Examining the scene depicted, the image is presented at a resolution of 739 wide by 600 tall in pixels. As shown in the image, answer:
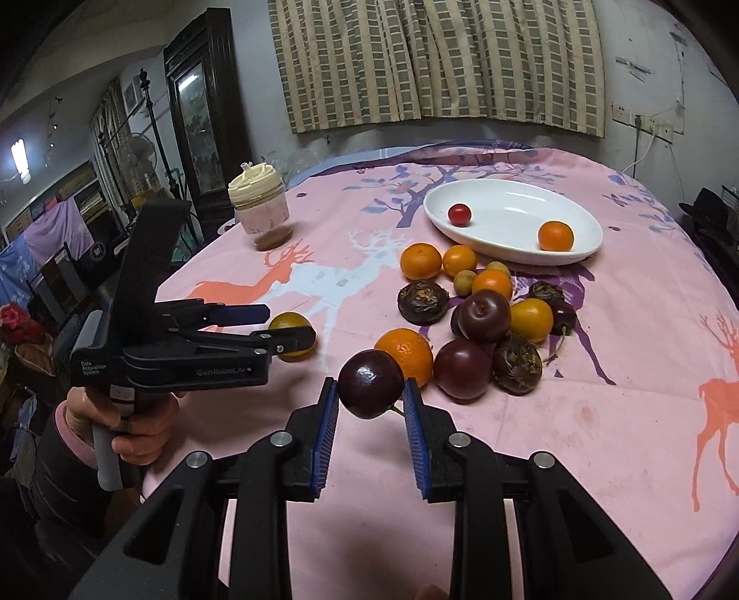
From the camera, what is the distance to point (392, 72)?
809 mm

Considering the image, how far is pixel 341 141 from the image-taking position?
4.061ft

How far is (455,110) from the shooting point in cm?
86.4

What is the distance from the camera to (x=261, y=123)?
51.37 inches

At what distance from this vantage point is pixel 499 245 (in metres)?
0.257

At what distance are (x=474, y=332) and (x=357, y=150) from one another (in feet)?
4.441

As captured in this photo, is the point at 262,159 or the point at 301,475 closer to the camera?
the point at 301,475

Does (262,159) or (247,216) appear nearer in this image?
(247,216)

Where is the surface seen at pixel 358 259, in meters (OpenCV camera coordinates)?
(-0.015, -0.067, 0.342)

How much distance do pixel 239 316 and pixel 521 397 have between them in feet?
0.787

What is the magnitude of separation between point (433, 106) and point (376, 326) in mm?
1071

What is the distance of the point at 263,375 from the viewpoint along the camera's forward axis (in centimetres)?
14.4

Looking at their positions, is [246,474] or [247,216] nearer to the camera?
[246,474]

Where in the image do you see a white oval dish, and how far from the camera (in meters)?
[508,213], 0.379 meters

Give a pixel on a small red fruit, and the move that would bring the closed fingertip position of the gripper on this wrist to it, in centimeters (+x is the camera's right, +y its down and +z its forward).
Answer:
(460,215), offset (11.5, -16.5, 21.3)

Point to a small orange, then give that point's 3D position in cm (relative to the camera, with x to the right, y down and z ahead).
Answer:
(555, 237), at (20.9, -8.8, 26.5)

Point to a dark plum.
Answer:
(370, 393)

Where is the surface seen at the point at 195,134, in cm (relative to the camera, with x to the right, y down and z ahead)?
(-109.6, -112.0, 125.3)

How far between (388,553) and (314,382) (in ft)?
0.458

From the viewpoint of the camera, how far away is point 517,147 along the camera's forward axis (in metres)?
0.555

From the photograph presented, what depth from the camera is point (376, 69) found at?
83.9 centimetres
